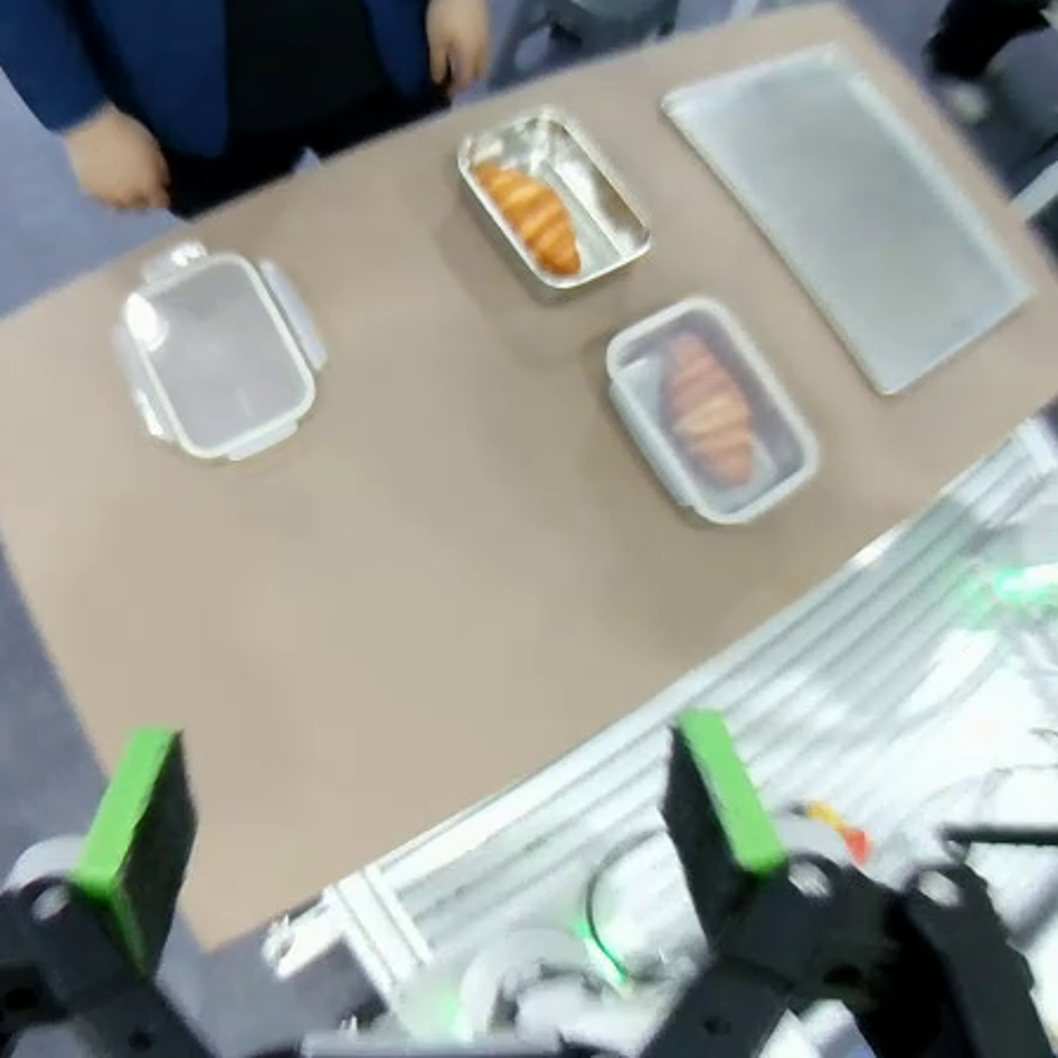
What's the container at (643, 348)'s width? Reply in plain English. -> 19.7cm, roughly.
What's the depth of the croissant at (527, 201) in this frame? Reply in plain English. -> Estimated at 76.1cm.
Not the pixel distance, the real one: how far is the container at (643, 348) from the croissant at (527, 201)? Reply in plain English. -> That's roughly 17.4cm.
